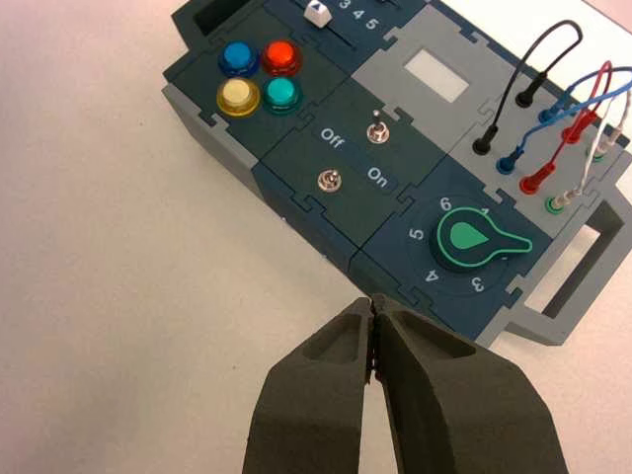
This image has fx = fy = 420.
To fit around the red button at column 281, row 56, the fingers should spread 1.1in.
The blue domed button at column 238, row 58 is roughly 1.1in across.
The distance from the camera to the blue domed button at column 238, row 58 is 12.8in.
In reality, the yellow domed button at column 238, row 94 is 1.2in wide.
